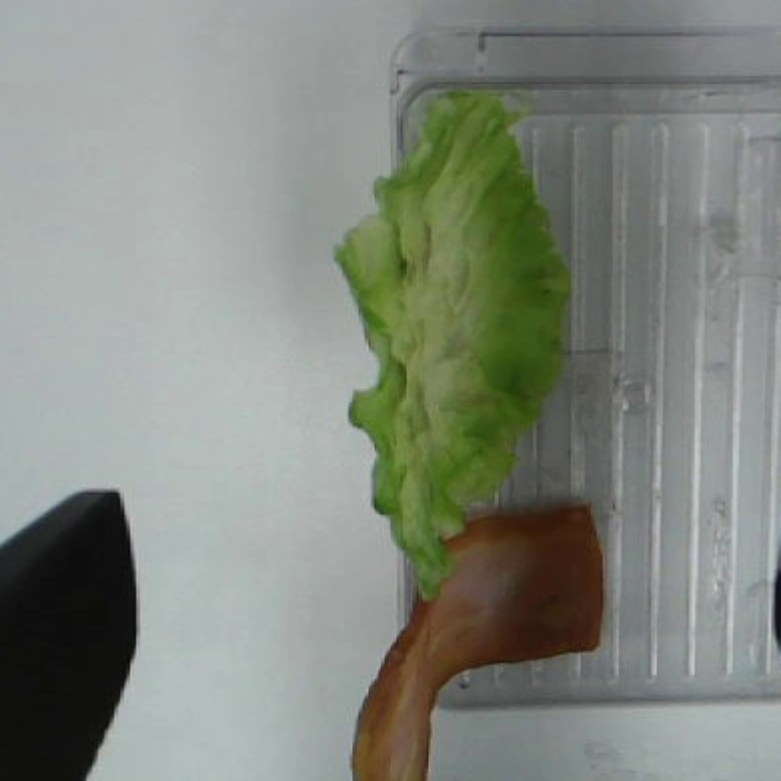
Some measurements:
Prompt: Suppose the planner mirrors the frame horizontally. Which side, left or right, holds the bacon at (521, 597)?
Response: Left.

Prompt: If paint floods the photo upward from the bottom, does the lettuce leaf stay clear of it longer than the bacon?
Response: Yes.

